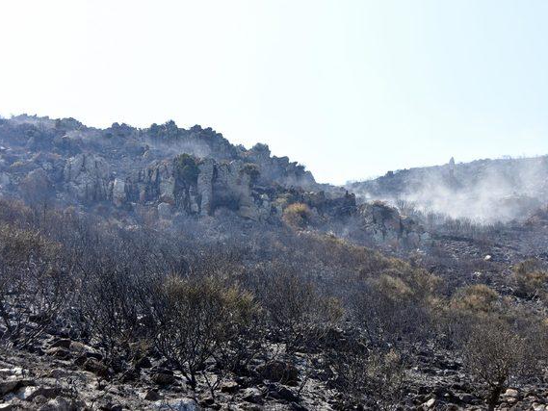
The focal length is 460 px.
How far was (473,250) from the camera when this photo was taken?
59510 millimetres

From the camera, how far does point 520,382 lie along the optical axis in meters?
19.4

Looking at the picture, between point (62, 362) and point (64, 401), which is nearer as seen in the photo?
point (64, 401)

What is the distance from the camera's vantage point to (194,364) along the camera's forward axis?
43.1 feet

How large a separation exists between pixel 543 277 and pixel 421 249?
1553 cm

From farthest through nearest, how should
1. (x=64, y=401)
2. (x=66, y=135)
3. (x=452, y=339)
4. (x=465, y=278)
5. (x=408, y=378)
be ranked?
(x=66, y=135), (x=465, y=278), (x=452, y=339), (x=408, y=378), (x=64, y=401)

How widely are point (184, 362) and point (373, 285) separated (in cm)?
2293

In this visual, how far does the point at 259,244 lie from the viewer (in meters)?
43.0

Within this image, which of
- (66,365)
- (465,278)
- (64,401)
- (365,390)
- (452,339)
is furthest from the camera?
(465,278)

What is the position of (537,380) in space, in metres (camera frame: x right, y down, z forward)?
(11.64, 7.73, 20.37)

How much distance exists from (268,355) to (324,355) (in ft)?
8.19

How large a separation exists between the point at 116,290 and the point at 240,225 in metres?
35.3

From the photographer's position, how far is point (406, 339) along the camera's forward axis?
24881 mm

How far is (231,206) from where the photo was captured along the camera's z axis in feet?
188

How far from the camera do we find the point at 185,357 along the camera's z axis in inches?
521

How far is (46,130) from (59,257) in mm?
64938

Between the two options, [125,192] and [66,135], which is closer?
[125,192]

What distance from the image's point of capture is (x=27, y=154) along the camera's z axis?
67.3 meters

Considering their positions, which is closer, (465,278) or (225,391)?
(225,391)

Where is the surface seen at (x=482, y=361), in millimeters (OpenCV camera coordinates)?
(6989, 5243, 15505)

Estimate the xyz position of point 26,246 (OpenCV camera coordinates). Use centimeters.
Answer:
(-981, 164, 1820)

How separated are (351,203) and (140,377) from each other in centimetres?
5992

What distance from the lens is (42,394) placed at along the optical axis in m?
7.92
